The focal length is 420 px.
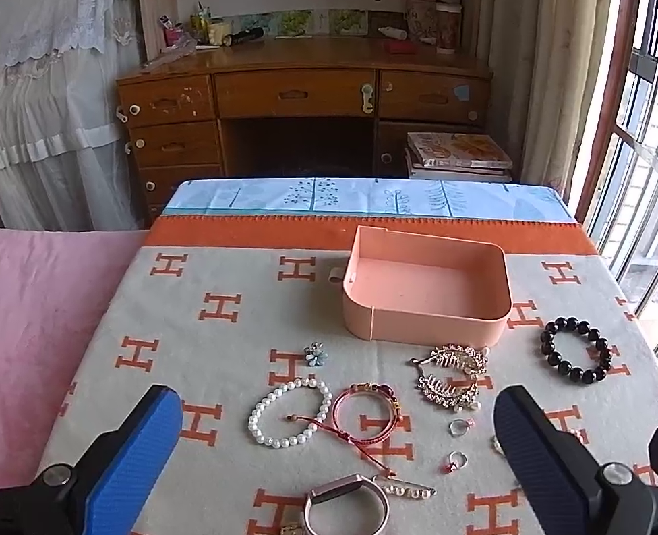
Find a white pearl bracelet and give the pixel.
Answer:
(288,411)

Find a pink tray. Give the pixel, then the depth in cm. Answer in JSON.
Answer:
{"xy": [426, 290], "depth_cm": 48.0}

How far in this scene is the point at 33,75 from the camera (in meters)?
1.10

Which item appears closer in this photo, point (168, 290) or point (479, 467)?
point (479, 467)

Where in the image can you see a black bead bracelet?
(578, 349)

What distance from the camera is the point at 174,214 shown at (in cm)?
62.6

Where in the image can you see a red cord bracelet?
[365, 417]

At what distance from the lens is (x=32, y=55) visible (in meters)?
1.08

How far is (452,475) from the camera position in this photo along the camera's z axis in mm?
313

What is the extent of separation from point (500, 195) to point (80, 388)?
66.6 centimetres

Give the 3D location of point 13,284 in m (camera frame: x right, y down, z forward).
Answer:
(-0.674, 0.036, 0.699)

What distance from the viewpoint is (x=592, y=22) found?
1.876ft

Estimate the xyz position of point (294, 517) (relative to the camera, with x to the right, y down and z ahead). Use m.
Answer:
(-0.029, 0.201, 0.292)

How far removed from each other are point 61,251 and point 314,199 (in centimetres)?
57.6

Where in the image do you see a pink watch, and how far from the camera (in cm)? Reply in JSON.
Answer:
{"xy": [345, 513], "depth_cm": 29.4}

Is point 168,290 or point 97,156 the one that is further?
point 97,156

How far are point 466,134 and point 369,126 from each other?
1.152 feet

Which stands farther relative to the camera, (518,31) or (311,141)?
(311,141)

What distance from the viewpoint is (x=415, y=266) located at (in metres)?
0.51

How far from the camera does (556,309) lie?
45.0 centimetres

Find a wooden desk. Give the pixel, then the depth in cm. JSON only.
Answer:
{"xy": [303, 103], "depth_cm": 119.8}

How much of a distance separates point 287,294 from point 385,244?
5.29 inches

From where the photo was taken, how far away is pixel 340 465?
32.7 cm
